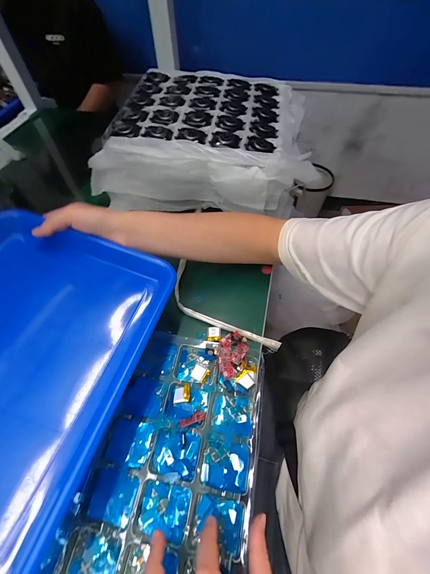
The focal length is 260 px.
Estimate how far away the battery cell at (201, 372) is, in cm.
33.2
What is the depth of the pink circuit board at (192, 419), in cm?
30.2
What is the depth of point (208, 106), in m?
0.426
